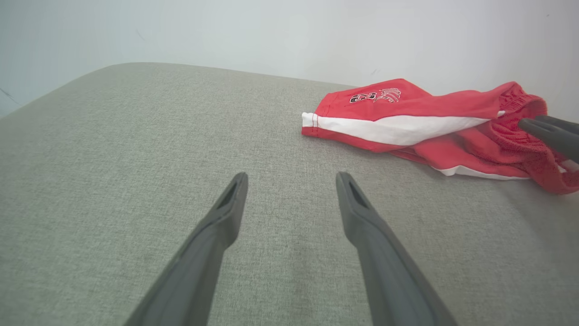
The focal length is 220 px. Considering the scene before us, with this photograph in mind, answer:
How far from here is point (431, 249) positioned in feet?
0.580

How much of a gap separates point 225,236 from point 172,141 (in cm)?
18.1

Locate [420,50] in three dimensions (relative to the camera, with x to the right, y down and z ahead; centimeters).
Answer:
(33.2, -31.4, 54.2)

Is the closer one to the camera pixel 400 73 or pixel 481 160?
pixel 481 160

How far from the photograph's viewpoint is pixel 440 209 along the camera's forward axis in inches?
8.02

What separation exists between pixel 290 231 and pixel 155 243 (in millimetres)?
99

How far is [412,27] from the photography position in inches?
20.17

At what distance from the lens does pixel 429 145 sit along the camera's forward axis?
22.5cm

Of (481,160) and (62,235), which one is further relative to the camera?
(481,160)

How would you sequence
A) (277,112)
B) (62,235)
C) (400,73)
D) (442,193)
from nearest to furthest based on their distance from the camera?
(62,235) → (442,193) → (277,112) → (400,73)

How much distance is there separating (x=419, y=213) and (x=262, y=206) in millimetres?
142

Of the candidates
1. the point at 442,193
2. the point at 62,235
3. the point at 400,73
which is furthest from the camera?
the point at 400,73

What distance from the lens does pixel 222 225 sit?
8.0 cm

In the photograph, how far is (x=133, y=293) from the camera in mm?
135

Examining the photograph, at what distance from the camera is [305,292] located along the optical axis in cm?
14.8

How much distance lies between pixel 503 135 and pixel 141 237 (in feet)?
1.187

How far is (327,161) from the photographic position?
0.228m

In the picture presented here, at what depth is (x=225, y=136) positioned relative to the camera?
239mm

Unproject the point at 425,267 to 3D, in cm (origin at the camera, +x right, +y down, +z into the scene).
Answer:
(10.6, 7.3, 16.7)

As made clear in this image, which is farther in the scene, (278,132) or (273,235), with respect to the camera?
(278,132)

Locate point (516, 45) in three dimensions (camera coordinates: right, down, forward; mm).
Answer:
(585, -328, 522)

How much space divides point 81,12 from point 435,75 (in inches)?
35.68

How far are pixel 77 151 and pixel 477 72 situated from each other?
0.841 m
